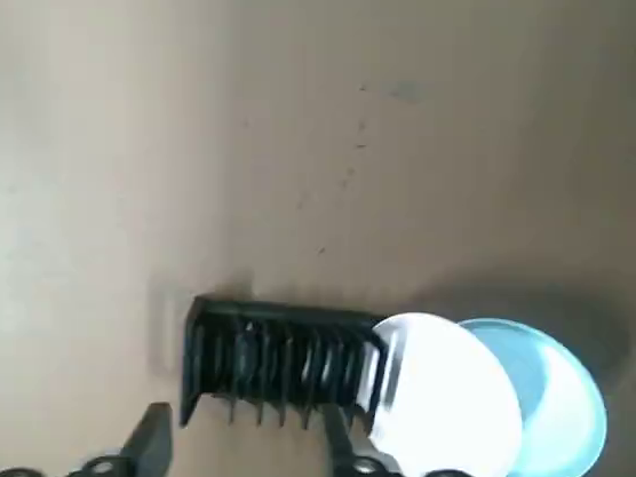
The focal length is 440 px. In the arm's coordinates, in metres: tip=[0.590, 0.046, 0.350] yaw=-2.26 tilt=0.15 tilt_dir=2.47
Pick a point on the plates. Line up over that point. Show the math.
Plates: pixel (476, 402)
Spot straight below the gripper: (263, 233)
Gap right in the picture ≈ 0.213 m
Gap up in the picture ≈ -0.156 m
Picture right, in the arm's axes = (cos(yaw), sin(yaw)) = (cos(-2.26), sin(-2.26)) = (-0.636, -0.772)
Picture up, in the arm's axes = (-sin(yaw), cos(yaw)) = (0.772, -0.636)
Move = gap right * picture right + gap up * picture up = 0.213 * (-0.636, -0.772) + (-0.156) * (0.772, -0.636) = (-0.256, -0.065) m
Target = tip + move = (0.590, 0.046) + (-0.256, -0.065) = (0.334, -0.019) m
Distance to move = sqrt((-0.256)^2 + (-0.065)^2) = 0.264 m
Lined up to begin with (within 0.02 m)? 0.264 >= 0.02, so no
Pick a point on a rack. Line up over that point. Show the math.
Rack: pixel (277, 358)
Spot straight below the gripper: (263, 233)
Gap right in the picture ≈ 0.014 m
Gap up in the picture ≈ -0.130 m
Picture right, in the arm's axes = (cos(yaw), sin(yaw)) = (cos(-2.26), sin(-2.26)) = (-0.636, -0.772)
Picture up, in the arm's axes = (-sin(yaw), cos(yaw)) = (0.772, -0.636)
Move = gap right * picture right + gap up * picture up = 0.014 * (-0.636, -0.772) + (-0.130) * (0.772, -0.636) = (-0.109, 0.072) m
Target = tip + move = (0.590, 0.046) + (-0.109, 0.072) = (0.481, 0.118) m
Distance to move = sqrt((-0.109)^2 + 0.072^2) = 0.131 m
Lined up to begin with (within 0.02 m)? 0.131 >= 0.02, so no
